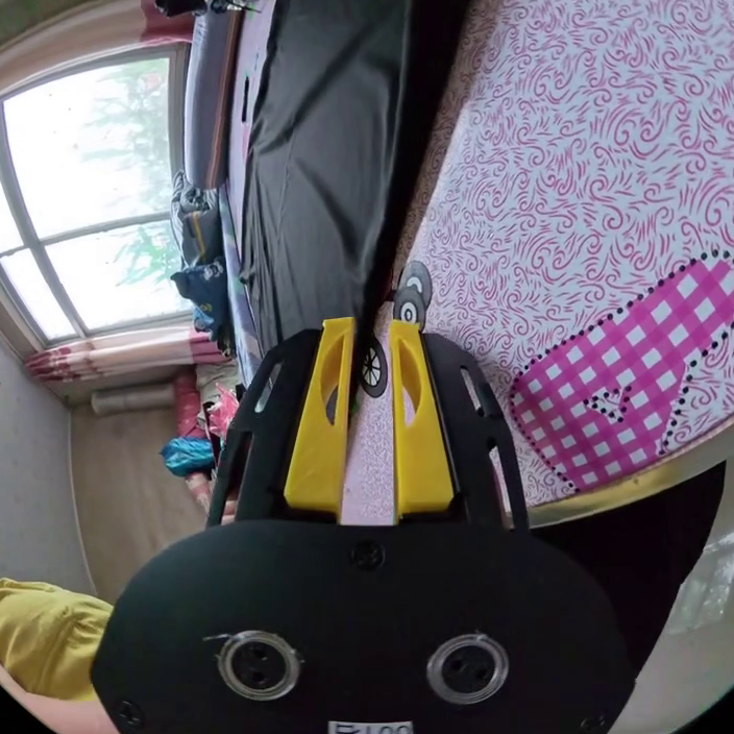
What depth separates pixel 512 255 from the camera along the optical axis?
0.105 m

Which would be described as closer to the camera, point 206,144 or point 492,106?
point 492,106

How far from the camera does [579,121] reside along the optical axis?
2.33 inches

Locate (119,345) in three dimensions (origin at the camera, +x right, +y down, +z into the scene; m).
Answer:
(-2.242, -0.116, 2.096)

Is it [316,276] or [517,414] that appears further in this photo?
[316,276]

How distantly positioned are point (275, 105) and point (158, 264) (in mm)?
2384

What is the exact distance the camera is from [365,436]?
0.264 metres

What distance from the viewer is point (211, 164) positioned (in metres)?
1.061

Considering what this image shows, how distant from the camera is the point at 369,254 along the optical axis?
0.611ft

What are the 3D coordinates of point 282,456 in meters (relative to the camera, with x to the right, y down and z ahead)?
(-0.021, 0.023, 0.071)

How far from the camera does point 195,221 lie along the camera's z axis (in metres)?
1.144

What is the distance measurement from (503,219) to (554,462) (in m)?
0.104

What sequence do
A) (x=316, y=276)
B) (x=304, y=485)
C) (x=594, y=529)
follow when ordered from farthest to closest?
(x=316, y=276) > (x=594, y=529) > (x=304, y=485)

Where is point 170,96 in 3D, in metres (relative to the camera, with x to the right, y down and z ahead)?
(-1.140, -1.483, 0.957)

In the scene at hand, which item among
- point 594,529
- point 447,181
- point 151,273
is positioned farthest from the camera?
point 151,273

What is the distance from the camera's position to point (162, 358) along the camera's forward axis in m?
2.279

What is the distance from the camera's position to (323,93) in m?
0.193

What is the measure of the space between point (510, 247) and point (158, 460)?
3.365m

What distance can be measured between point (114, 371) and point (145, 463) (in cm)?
98.3

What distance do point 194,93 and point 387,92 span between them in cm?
137.0

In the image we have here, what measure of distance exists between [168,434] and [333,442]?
11.048 ft

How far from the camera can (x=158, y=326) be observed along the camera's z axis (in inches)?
93.35
